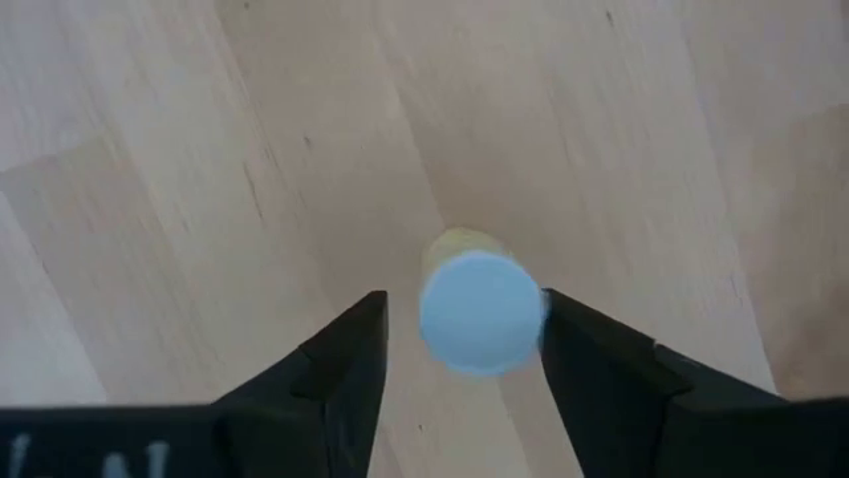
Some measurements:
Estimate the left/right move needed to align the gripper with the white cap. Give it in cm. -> right 0.1
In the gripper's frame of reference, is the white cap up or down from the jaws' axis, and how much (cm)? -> up 1.3
